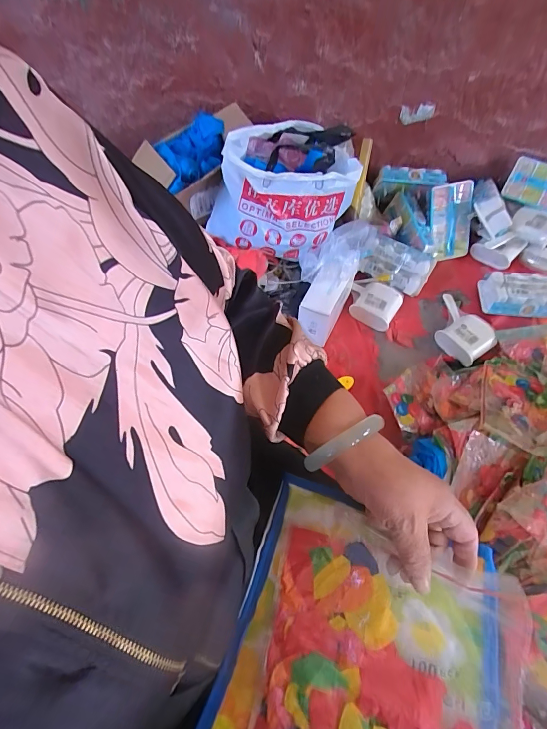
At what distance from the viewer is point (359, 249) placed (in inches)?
32.45

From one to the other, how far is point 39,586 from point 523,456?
0.808 meters

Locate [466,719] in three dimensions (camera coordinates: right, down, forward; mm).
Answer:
(137, 253, 262)

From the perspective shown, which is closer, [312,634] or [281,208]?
[312,634]

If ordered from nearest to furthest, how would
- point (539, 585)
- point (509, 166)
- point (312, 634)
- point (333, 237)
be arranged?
point (312, 634) → point (539, 585) → point (333, 237) → point (509, 166)

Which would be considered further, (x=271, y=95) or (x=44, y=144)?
(x=271, y=95)

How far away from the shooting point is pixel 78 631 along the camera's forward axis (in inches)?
6.39

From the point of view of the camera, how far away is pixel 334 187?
0.727 metres

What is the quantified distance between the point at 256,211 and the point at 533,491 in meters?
0.734

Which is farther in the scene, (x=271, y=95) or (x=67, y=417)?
(x=271, y=95)

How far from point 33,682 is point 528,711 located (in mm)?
731

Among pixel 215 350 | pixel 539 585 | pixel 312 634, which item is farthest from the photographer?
pixel 539 585

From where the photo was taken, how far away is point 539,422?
735 mm

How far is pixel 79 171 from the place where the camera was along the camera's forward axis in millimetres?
177

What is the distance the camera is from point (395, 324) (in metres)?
0.927

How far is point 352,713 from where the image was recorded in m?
0.266

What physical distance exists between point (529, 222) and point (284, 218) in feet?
2.149

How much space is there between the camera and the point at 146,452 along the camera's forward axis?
0.197 m

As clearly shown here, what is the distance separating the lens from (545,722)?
1.784ft

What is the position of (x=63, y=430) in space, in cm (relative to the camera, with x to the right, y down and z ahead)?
(-9.2, 2.9, 16.2)

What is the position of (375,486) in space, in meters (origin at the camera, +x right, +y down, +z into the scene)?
(0.075, 0.089, 0.270)

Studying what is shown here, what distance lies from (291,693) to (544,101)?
117.1 cm

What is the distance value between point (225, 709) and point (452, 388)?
0.725 metres
